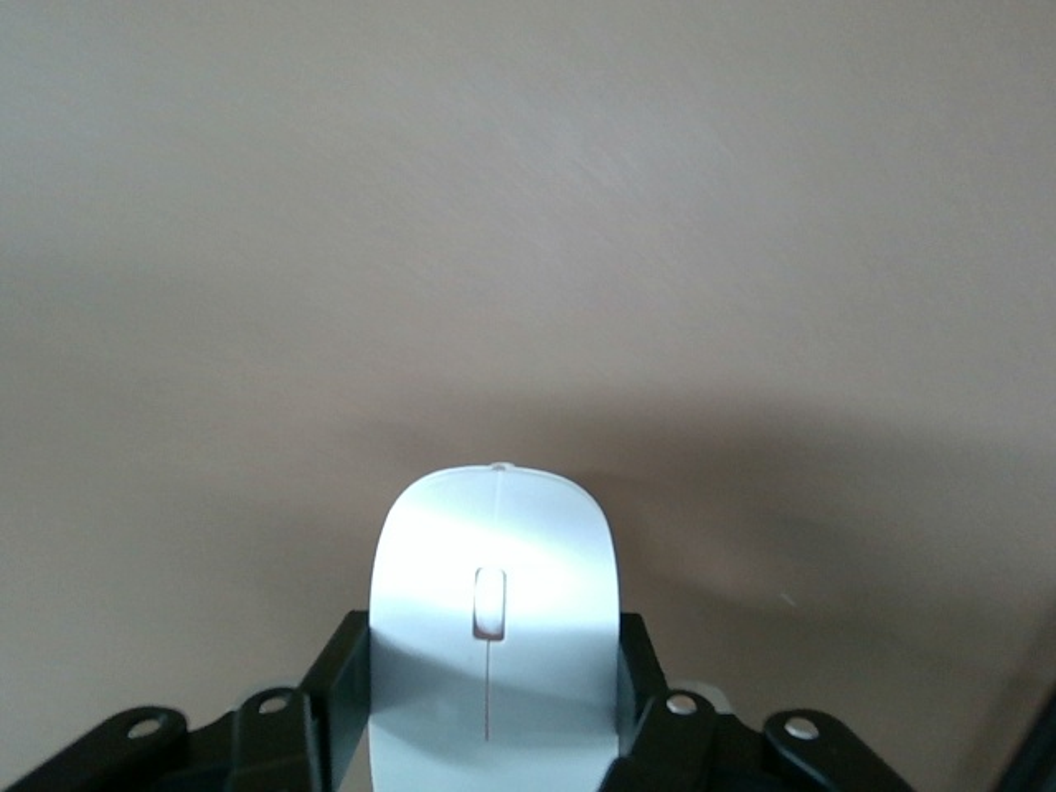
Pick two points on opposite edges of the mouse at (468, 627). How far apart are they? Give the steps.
Actual span ≈ 5.6 cm
Endpoints: (369, 626), (617, 629)
Span in pixels = √((617 − 369)² + (629 − 626)²) = 248 px
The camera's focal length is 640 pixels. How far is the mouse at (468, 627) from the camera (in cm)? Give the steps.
Depth = focal length × actual span ÷ span in pixels = 640 × 5.6 ÷ 248 = 14.5 cm
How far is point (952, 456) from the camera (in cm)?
18.8
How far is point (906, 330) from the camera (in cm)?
18.5
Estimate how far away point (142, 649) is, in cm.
24.8
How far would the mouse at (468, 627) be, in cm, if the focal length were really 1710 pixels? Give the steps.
Depth = focal length × actual span ÷ span in pixels = 1710 × 5.6 ÷ 248 = 38.6 cm
